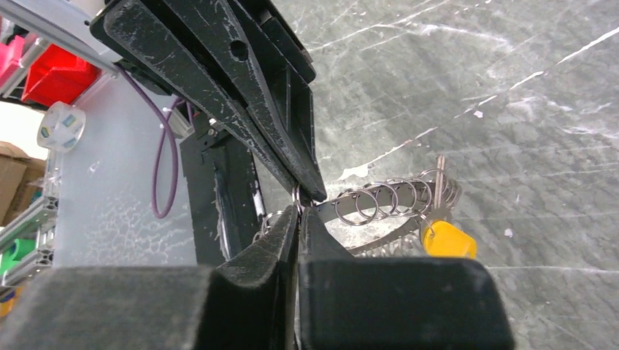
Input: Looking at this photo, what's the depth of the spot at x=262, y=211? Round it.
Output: About 39 centimeters.
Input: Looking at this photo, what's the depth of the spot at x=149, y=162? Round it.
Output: About 54 centimeters.
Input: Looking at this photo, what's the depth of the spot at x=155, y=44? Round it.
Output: About 14 centimeters.
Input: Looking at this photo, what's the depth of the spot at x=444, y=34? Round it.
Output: About 34 centimeters.
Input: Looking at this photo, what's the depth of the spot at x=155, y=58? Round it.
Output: About 14 centimeters.
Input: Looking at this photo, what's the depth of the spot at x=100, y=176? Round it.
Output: About 61 centimeters.
